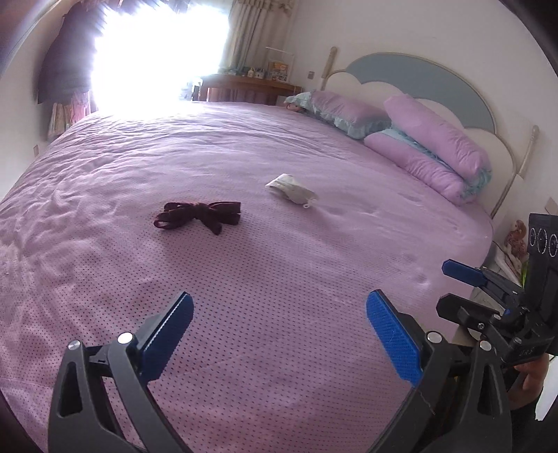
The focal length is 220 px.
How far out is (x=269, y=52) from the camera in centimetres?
187.5

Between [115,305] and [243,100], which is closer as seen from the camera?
[115,305]

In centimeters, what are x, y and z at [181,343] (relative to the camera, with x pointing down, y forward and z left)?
(9.1, 14.6, 8.1)

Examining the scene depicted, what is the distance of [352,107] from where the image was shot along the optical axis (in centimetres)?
110.7

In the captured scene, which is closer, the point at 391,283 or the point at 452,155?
the point at 391,283

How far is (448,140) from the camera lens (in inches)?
24.60

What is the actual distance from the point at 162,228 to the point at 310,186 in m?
0.295

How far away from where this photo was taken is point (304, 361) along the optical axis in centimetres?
16.0

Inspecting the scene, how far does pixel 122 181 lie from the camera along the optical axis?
29.3cm

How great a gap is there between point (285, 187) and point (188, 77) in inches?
81.61

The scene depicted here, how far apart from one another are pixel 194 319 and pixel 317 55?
241.8cm

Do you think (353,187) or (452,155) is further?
(452,155)

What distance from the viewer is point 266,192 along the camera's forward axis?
1.199 ft

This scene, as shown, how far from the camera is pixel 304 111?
1385 mm

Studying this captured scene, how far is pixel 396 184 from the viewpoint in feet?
2.097

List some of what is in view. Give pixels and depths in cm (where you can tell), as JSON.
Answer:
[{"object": "doll", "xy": [515, 237]}, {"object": "blue headboard", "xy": [429, 84], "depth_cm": 89.7}, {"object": "crumpled white paper wad", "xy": [291, 188], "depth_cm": 34.8}, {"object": "dark maroon ribbon bow", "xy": [198, 214], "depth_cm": 25.4}, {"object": "purple bedspread", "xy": [244, 278], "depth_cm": 21.6}]

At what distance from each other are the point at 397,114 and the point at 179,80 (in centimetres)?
192.4

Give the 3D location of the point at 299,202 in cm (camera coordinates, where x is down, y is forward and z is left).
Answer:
(-4.9, 34.8, -3.2)
